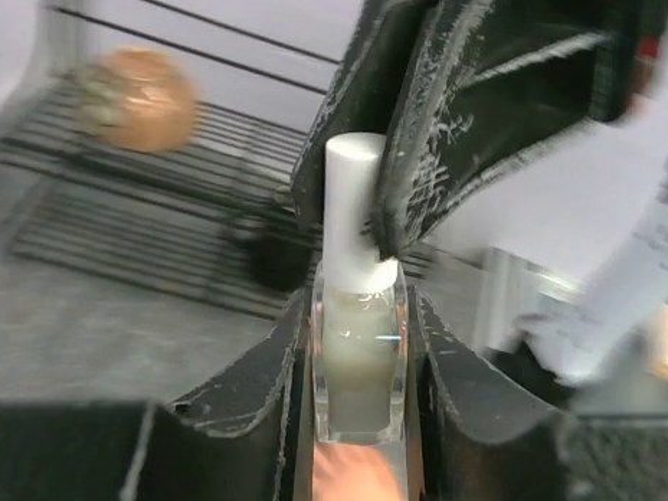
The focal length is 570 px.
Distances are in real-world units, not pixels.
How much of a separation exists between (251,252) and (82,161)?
250mm

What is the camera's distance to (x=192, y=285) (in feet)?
2.194

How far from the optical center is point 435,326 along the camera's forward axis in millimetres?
129

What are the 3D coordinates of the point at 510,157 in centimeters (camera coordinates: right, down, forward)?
(4.3, -2.3, 13.5)

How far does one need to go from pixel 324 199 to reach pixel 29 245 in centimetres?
62.5

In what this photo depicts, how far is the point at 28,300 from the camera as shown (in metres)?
0.603

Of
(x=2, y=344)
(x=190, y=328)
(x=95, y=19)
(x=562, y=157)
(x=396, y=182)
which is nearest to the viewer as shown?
(x=396, y=182)

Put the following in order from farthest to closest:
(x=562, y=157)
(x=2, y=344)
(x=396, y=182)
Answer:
(x=562, y=157) > (x=2, y=344) > (x=396, y=182)

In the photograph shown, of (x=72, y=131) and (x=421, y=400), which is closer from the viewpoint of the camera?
(x=421, y=400)

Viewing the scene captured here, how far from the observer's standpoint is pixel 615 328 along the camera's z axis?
48.6cm

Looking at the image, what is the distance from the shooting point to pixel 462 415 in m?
0.082

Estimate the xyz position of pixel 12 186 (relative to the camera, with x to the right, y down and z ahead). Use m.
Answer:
(-0.387, -0.078, 0.700)

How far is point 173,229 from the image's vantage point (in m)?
0.718

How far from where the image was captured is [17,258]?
634mm

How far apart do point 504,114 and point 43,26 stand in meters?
0.857

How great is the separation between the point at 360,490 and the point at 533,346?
0.214m

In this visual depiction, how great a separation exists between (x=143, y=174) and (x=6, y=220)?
0.170 metres

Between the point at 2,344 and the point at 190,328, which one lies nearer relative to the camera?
the point at 2,344

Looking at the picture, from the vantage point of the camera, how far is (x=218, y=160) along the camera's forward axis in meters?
0.832

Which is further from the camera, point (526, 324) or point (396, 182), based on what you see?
point (526, 324)

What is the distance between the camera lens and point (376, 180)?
109 millimetres

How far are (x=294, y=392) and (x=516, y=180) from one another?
76.2cm

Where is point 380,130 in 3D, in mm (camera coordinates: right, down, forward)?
(10, -26, 119)
